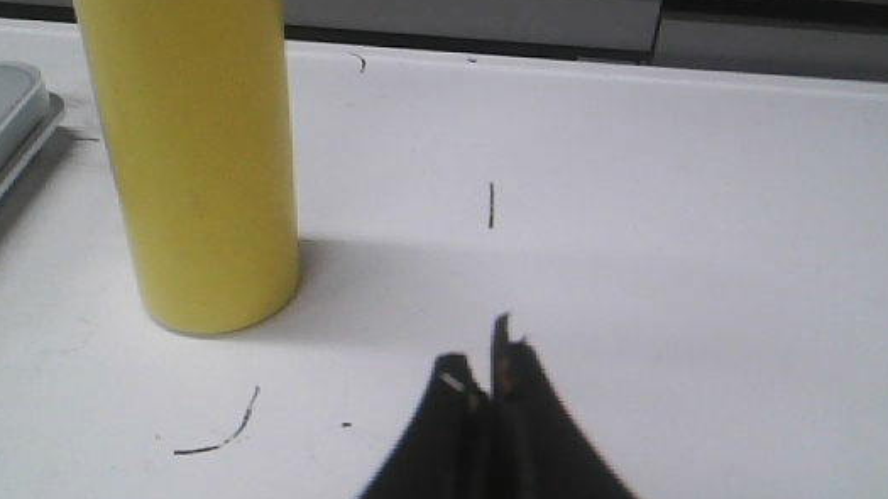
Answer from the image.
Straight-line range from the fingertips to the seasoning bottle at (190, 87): 17.7 cm.
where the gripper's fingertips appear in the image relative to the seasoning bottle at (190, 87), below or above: Below.
